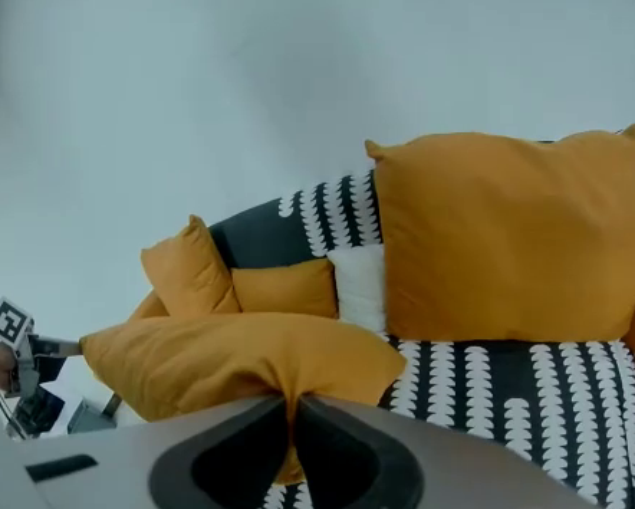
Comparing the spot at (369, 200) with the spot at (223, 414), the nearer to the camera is the spot at (223, 414).
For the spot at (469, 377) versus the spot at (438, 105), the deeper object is the spot at (438, 105).
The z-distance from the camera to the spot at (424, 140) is 12.5 in.
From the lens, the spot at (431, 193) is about 11.7 in away.
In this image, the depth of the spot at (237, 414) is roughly 2.8 in.
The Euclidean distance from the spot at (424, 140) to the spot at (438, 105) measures 6.1 in.
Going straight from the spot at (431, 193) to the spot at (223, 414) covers 13.4 in.
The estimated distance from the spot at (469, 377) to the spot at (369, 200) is 15.8 in.
